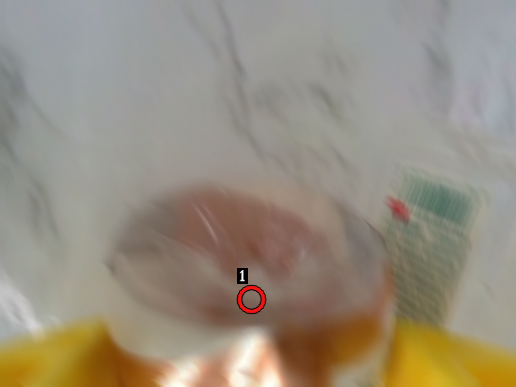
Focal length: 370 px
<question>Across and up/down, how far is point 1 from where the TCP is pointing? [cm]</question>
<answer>left: 0.0; up: 2.2</answer>
